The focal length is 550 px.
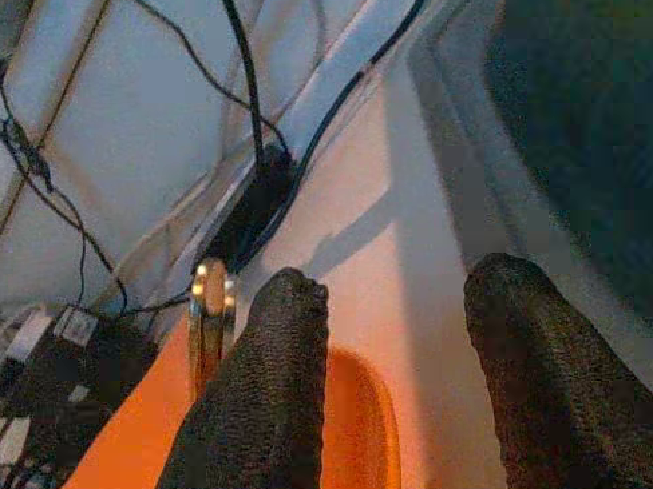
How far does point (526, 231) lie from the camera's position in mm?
163

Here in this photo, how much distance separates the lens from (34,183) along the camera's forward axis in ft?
1.600

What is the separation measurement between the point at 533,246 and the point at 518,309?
0.273 feet

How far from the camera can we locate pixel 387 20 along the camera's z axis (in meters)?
0.402

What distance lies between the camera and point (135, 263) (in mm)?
545

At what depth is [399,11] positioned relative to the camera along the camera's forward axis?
397mm

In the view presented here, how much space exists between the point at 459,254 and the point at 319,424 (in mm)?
125

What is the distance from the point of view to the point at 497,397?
0.277 feet

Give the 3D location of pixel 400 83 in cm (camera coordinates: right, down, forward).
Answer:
(4.8, -10.4, 34.5)

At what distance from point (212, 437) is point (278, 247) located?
32.9 centimetres

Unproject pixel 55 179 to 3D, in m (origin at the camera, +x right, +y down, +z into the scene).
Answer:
(-0.242, -0.058, 0.494)

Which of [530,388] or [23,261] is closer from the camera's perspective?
[530,388]

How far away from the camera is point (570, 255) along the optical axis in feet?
0.461

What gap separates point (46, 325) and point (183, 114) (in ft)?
0.822

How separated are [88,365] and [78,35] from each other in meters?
0.295

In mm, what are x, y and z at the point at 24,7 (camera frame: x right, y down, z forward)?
(-212, -167, 390)

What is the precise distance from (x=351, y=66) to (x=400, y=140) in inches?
5.91

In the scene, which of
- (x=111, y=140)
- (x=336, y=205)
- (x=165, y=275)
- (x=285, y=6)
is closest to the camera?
(x=336, y=205)

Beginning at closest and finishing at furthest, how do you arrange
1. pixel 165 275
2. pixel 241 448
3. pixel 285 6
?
pixel 241 448 → pixel 285 6 → pixel 165 275

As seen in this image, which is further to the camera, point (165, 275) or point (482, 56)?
point (165, 275)

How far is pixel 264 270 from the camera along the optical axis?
1.297ft

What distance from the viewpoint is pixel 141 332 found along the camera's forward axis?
572 mm

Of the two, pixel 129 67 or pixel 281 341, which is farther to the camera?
pixel 129 67
